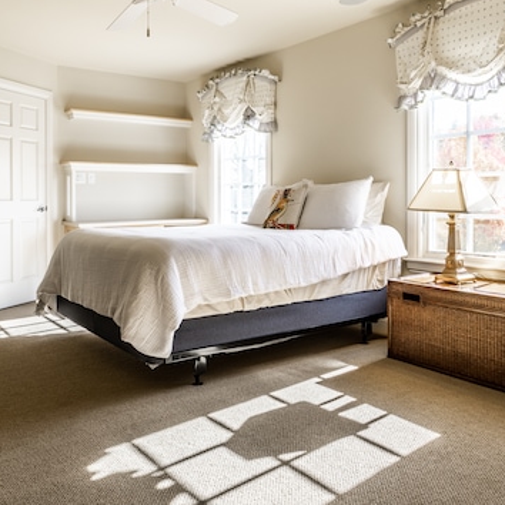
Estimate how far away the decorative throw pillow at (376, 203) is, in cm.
389.5
